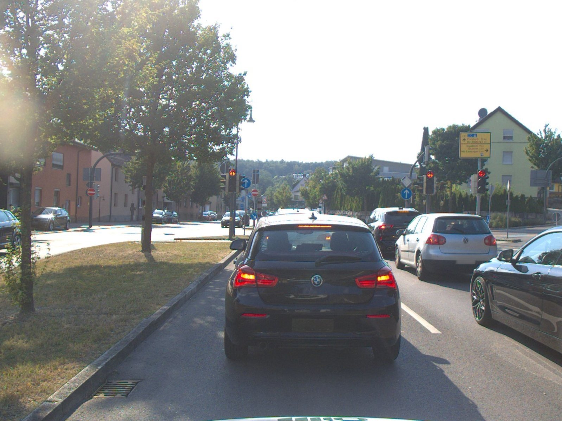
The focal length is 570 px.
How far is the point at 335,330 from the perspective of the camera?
501cm

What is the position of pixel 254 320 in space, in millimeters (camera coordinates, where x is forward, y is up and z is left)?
(5114, -946, 238)

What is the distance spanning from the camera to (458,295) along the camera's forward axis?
10.4m

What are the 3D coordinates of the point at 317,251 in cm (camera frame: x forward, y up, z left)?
(564, -38, -36)

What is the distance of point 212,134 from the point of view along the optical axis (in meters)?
16.0

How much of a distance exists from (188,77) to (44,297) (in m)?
9.06

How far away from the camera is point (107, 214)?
202ft

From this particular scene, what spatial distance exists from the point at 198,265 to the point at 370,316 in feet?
30.5

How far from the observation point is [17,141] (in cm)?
720

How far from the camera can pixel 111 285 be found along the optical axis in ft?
34.2

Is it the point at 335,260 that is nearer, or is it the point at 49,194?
the point at 335,260

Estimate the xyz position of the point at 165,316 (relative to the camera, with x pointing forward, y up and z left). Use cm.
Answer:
(759, -134, 154)

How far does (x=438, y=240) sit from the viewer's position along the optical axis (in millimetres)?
12236

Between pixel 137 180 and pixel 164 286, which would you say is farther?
pixel 137 180

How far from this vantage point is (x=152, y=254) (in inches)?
683

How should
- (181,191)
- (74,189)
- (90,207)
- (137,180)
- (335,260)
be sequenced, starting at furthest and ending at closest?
1. (181,191)
2. (137,180)
3. (90,207)
4. (74,189)
5. (335,260)

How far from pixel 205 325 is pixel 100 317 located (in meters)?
1.32

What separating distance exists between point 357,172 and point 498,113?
21.1 metres

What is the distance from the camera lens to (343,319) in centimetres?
503

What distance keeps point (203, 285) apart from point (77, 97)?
473cm

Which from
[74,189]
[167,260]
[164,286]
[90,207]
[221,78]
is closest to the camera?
[164,286]

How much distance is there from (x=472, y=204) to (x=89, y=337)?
5377 cm

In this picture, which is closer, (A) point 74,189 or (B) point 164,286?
(B) point 164,286
